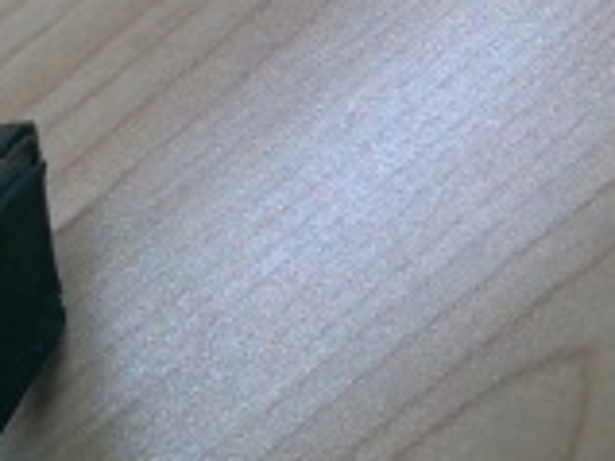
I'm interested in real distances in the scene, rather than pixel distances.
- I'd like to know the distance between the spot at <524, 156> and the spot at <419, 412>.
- About 1.4 inches, straight-line.
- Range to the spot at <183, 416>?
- About 3.9 inches from the camera.
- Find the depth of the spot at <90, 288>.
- Somewhere near 4.1 inches.
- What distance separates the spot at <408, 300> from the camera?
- Close to 4.0 inches.
